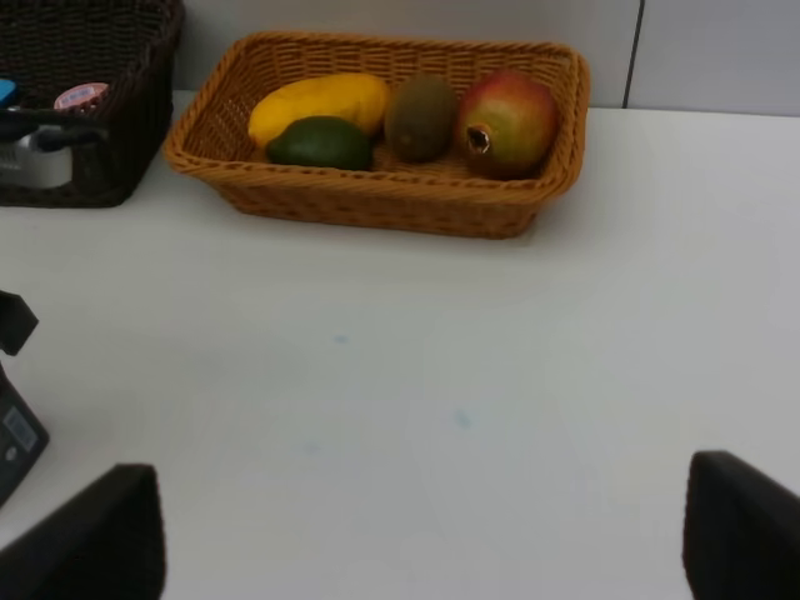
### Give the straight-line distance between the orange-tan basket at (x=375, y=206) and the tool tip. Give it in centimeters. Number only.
43.8

